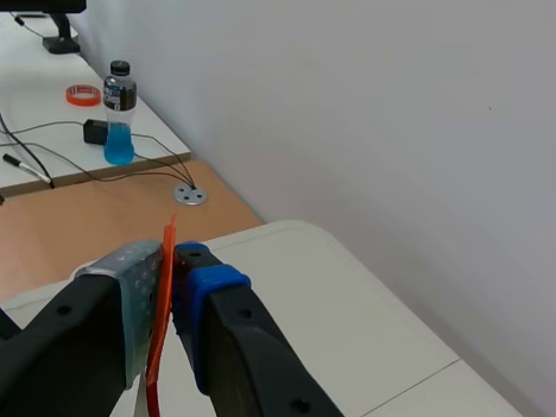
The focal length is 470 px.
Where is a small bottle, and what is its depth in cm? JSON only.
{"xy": [120, 89], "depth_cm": 93.3}
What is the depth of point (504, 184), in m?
0.548
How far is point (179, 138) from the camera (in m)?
1.196
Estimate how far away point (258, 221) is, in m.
0.980
